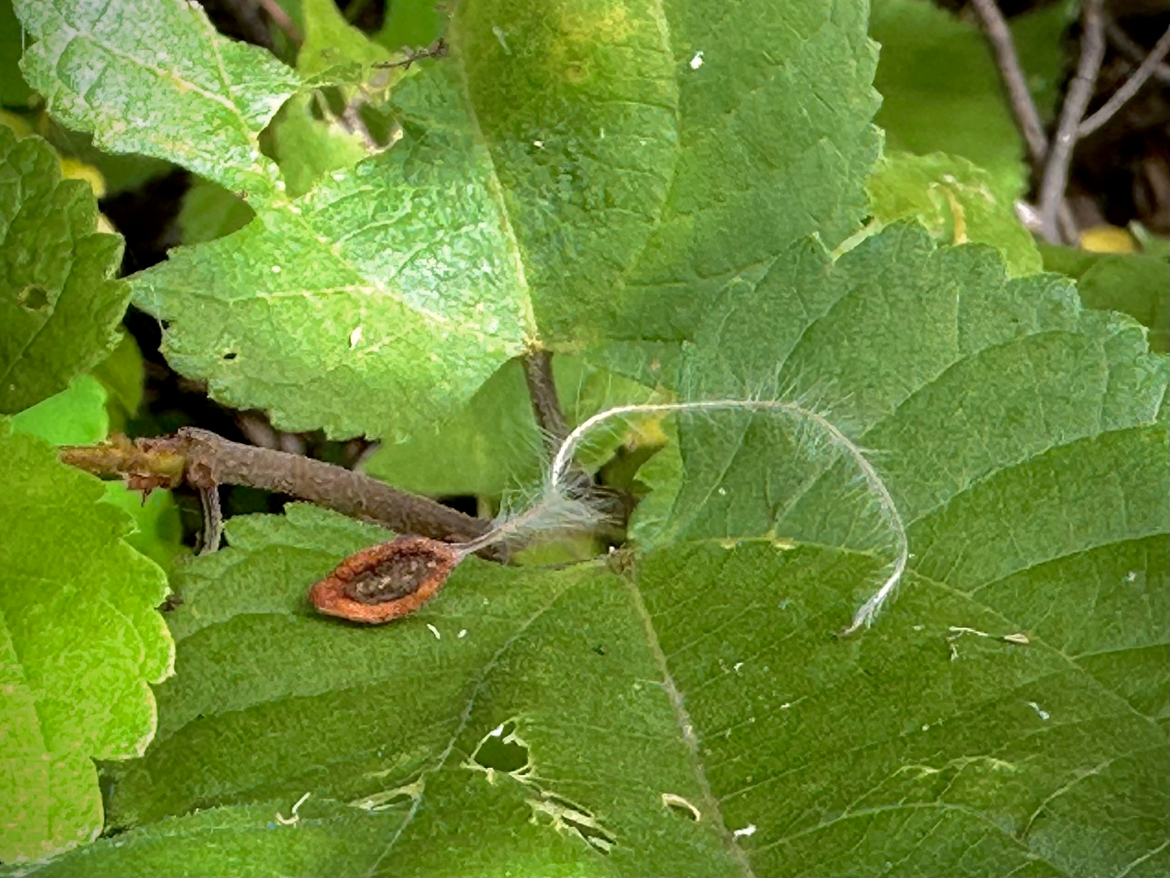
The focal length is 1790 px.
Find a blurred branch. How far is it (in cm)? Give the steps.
Location: (276, 476)
Endpoints: (62, 448), (490, 526)
Apparent span = sqrt((490 - 62)^2 + (526 - 448)^2) = 435 px
Real span: about 2.6 cm
Depth = focal length * real span / apparent span = 1790 * 2.6 / 435 = 10.7 cm
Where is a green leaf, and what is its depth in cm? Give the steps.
Location: (356, 292)
Endpoints: (177, 369), (503, 225)
Apparent span = sqrt((503 - 177)^2 + (369 - 225)^2) = 356 px
Real span: about 2.1 cm
Depth = focal length * real span / apparent span = 1790 * 2.1 / 356 = 10.6 cm
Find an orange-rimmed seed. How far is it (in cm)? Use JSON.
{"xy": [386, 579], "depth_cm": 10.3}
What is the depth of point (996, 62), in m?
0.158
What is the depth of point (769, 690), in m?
0.099
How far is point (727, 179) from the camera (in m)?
0.108
